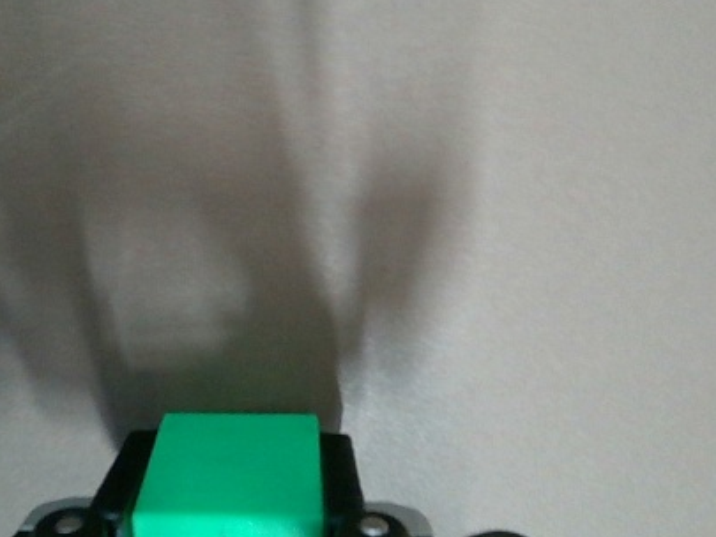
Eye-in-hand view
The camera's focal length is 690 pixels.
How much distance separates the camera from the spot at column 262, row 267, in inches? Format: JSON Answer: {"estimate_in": 5.8}
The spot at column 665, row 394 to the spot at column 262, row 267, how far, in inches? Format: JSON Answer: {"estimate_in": 4.1}
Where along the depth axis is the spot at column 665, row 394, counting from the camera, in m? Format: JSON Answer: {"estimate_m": 0.177}
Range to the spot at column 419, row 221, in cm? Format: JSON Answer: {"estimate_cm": 14.7}
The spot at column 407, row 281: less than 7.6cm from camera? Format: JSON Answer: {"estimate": false}
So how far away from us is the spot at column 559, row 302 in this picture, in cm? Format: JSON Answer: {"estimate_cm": 16.1}
